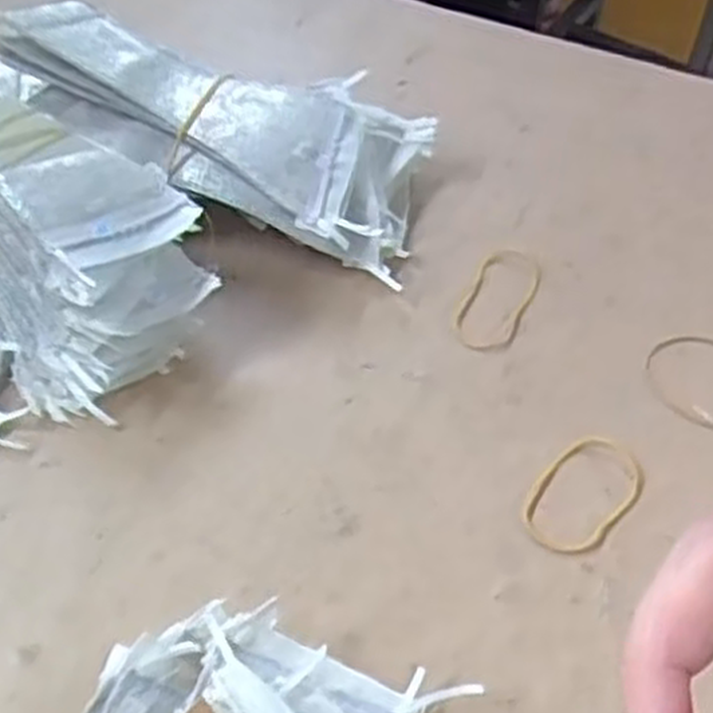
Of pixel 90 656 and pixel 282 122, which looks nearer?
pixel 90 656

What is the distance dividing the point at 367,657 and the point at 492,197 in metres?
0.236

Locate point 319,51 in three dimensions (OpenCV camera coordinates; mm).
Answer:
(-20, -169, 564)

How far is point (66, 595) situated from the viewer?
1.175 ft

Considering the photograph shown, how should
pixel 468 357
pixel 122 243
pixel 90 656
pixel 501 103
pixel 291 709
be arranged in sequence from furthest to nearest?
1. pixel 501 103
2. pixel 468 357
3. pixel 122 243
4. pixel 90 656
5. pixel 291 709

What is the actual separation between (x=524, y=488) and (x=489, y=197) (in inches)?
6.34

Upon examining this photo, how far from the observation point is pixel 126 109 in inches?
17.35

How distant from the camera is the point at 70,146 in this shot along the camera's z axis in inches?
15.62

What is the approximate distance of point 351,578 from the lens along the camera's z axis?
364mm

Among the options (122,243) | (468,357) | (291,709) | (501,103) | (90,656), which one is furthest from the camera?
(501,103)

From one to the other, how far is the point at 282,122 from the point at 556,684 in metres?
0.261

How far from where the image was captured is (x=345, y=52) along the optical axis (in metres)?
0.557

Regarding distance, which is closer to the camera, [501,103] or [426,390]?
[426,390]

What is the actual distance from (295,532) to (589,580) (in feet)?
0.364

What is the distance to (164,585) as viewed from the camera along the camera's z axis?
14.21 inches

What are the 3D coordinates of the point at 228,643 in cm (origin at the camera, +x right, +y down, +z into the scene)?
(-4.1, 9.1, 31.3)

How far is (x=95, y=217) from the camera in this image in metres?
0.383

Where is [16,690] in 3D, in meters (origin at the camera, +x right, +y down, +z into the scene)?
(-0.115, 0.113, 0.335)

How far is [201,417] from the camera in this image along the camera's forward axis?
405mm

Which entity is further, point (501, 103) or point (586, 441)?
point (501, 103)

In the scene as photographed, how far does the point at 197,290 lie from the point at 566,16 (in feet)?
4.771

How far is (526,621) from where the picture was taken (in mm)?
351

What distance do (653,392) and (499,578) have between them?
110 mm
